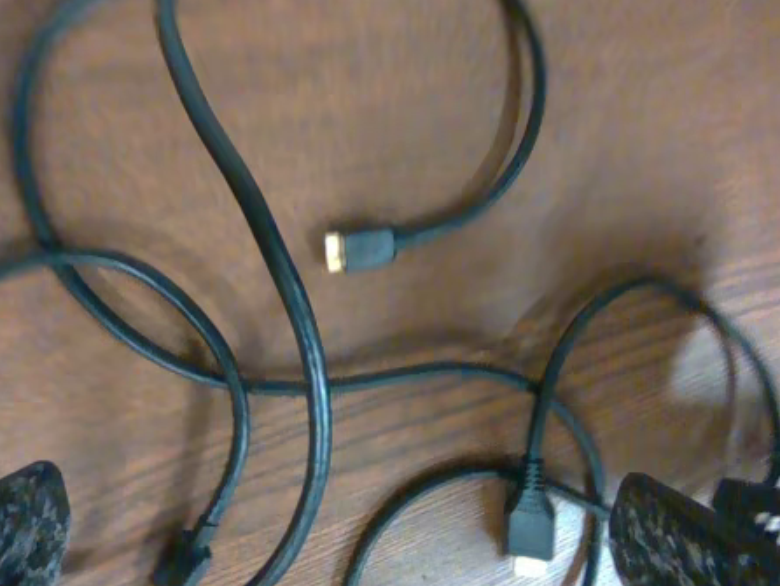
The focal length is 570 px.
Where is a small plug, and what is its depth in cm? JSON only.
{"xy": [530, 513], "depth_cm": 23.5}
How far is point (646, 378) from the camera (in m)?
0.270
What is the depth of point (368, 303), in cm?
22.4
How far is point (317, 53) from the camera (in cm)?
21.4
